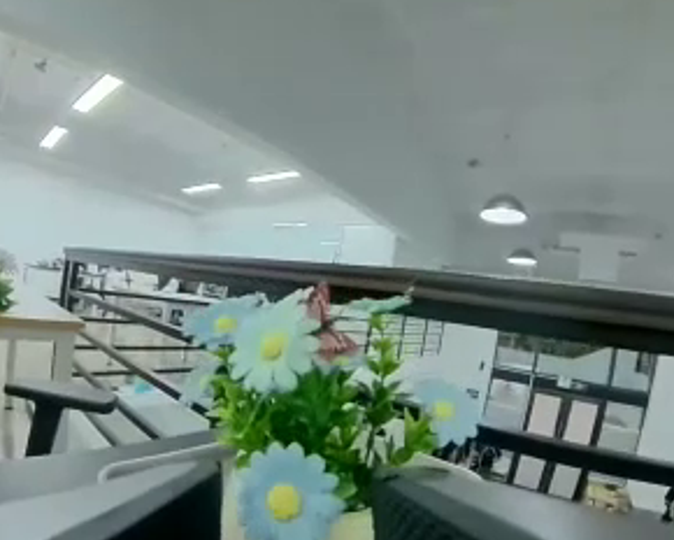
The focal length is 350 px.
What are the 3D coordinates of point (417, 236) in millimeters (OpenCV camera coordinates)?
(1330, -562, 5816)

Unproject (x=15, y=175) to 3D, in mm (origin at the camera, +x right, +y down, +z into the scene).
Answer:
(-5821, -1855, 4850)

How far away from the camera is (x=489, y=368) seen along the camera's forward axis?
25.174 feet

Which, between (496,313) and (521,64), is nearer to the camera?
(496,313)

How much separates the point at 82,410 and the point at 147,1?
251.6 centimetres

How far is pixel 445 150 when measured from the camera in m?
4.87

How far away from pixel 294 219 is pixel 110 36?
180.30 inches

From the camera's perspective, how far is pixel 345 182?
3939 millimetres

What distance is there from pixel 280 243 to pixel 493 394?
6105 millimetres

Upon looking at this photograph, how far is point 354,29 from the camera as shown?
3.02 m

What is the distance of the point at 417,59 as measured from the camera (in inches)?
129.84

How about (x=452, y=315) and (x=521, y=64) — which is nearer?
(x=452, y=315)

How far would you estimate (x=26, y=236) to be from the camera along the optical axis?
504.9cm

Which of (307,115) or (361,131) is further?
(361,131)

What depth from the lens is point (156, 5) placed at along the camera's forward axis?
1.87 metres

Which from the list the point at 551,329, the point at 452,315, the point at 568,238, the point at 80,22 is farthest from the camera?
the point at 568,238

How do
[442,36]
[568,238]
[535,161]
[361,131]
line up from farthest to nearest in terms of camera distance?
[568,238] > [535,161] > [361,131] > [442,36]

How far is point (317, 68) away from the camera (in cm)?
312.2

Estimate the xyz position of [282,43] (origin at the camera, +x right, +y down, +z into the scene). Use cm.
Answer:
(-42.9, -195.7, 274.0)

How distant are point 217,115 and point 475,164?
3.93 m

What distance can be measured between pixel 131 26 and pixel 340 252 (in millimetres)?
4394

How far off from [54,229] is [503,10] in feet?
24.48

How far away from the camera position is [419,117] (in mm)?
4279
